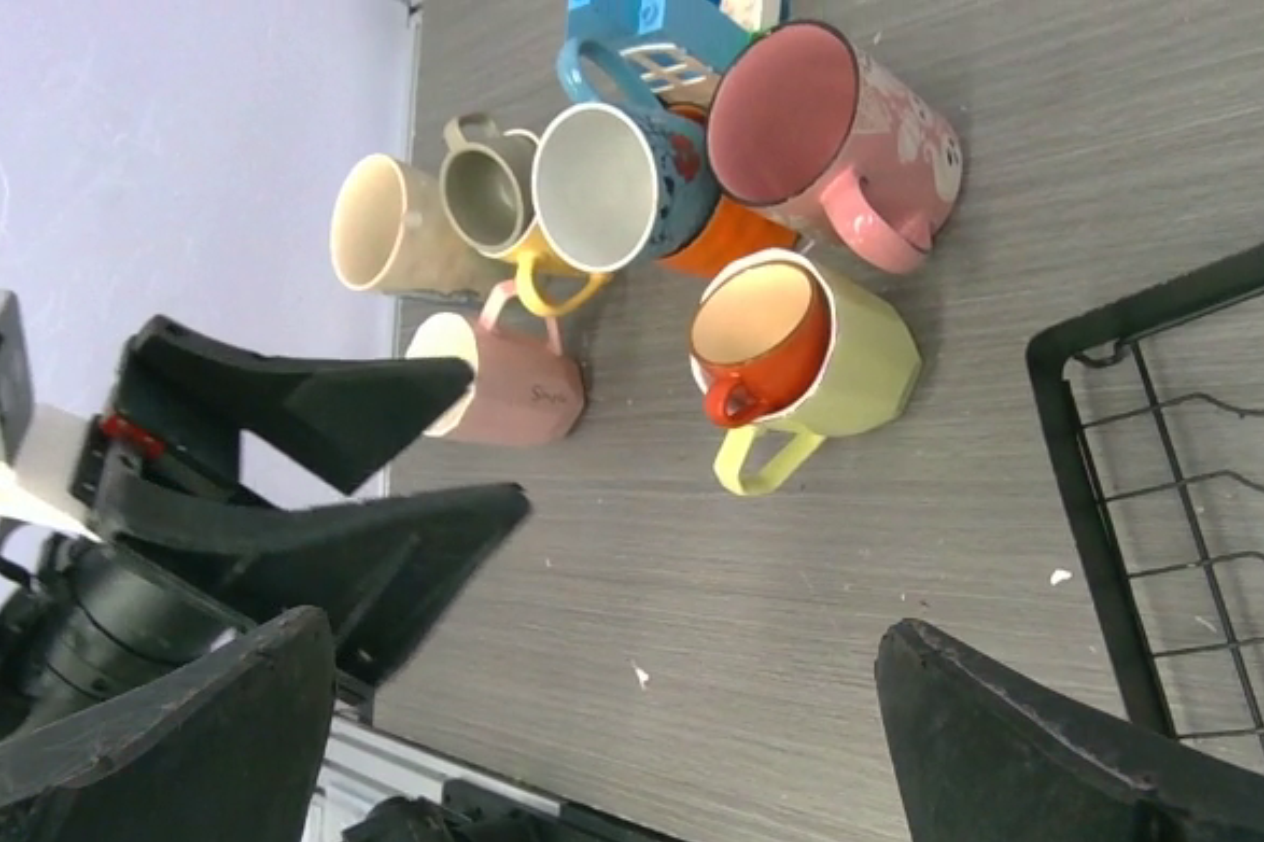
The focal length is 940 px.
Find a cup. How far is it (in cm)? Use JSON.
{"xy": [515, 408], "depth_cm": 62.3}
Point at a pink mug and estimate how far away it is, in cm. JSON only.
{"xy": [832, 147], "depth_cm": 42.0}
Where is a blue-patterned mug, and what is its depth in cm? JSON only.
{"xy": [623, 181], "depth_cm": 47.4}
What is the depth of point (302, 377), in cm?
35.7
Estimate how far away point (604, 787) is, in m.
0.652
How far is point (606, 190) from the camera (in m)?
0.482
